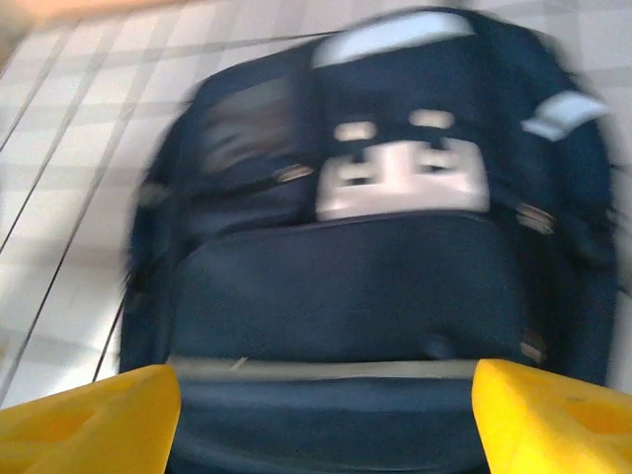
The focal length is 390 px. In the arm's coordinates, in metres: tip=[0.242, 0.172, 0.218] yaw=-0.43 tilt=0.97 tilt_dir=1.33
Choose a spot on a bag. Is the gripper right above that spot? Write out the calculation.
Bag: pixel (373, 202)
Going straight down, the gripper lands at: (395, 418)
Gap right in the picture ~ -0.001 m
Gap up in the picture ~ 0.146 m
Picture right, in the arm's axes = (cos(yaw), sin(yaw)) = (cos(-0.43), sin(-0.43)) = (0.909, -0.417)
Picture up, in the arm's axes = (-sin(yaw), cos(yaw)) = (0.417, 0.909)
Move = gap right * picture right + gap up * picture up = -0.001 * (0.909, -0.417) + 0.146 * (0.417, 0.909) = (0.060, 0.133) m
New position = tip + move = (0.242, 0.172) + (0.060, 0.133) = (0.302, 0.305) m
Distance to move = sqrt(0.060**2 + 0.133**2) = 0.146 m
Lined up (within 0.02 m)? 0.146 >= 0.02, so no
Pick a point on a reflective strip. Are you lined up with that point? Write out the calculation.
Reflective strip: pixel (425, 27)
Going straight down, the gripper lands at: (395, 418)
Gap right in the picture ~ 0.059 m
Gap up in the picture ~ 0.298 m
Picture right, in the arm's axes = (cos(yaw), sin(yaw)) = (cos(-0.43), sin(-0.43)) = (0.909, -0.417)
Picture up, in the arm's axes = (-sin(yaw), cos(yaw)) = (0.417, 0.909)
Move = gap right * picture right + gap up * picture up = 0.059 * (0.909, -0.417) + 0.298 * (0.417, 0.909) = (0.178, 0.246) m
New position = tip + move = (0.242, 0.172) + (0.178, 0.246) = (0.420, 0.418) m
Distance to move = sqrt(0.178**2 + 0.246**2) = 0.304 m
Lined up (within 0.02 m)? 0.304 >= 0.02, so no
